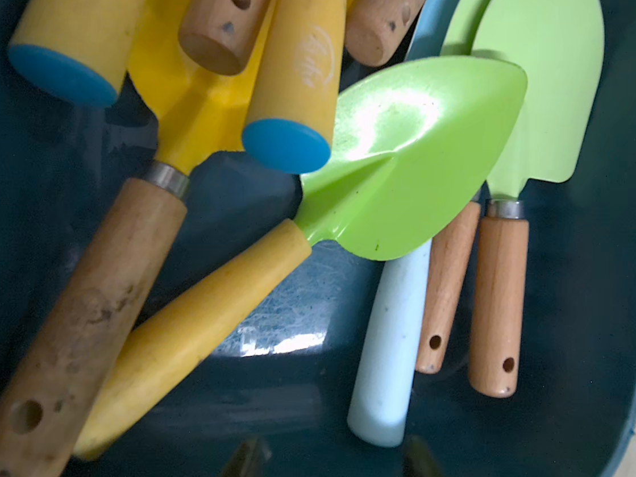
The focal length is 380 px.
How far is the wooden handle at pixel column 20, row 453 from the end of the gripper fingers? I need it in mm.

86 mm

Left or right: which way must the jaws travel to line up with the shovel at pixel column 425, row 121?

right

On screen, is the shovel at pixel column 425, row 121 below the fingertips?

no

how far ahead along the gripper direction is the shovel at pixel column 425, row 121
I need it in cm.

9.7 cm

